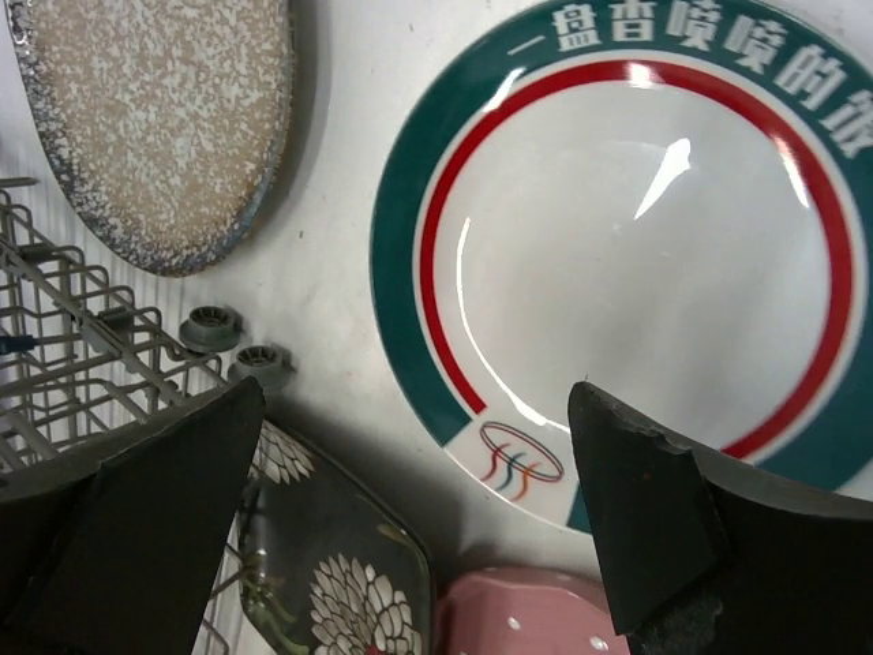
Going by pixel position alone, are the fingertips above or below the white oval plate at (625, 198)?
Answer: below
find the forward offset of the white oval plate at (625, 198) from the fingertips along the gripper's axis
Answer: 3.2 in
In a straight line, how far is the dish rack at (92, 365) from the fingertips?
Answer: 8.3 in
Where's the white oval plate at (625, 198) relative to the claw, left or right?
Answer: right
